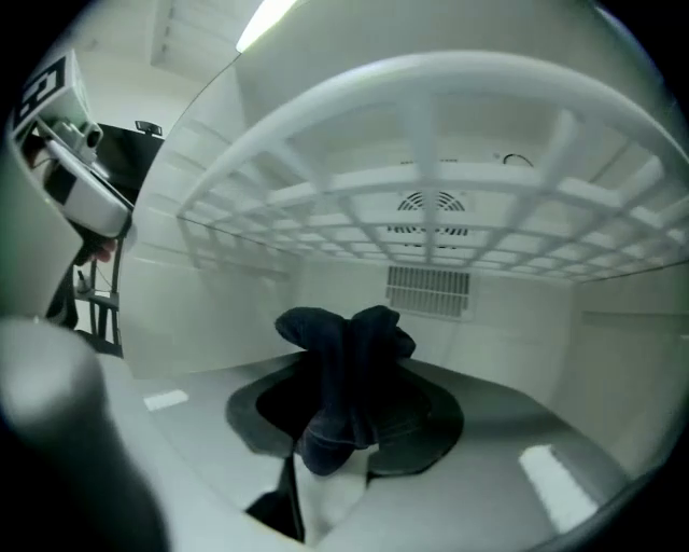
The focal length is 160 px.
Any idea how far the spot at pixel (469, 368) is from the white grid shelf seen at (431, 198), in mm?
~179 mm
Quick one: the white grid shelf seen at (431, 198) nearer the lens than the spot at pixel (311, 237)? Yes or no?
yes
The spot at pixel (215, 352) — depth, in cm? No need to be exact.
Maybe 13 cm.
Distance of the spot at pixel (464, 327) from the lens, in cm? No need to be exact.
Close to 14 cm.
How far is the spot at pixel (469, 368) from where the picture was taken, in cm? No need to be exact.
The spot at pixel (469, 368) sits about 13 cm away.
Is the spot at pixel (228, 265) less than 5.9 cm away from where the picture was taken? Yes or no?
no
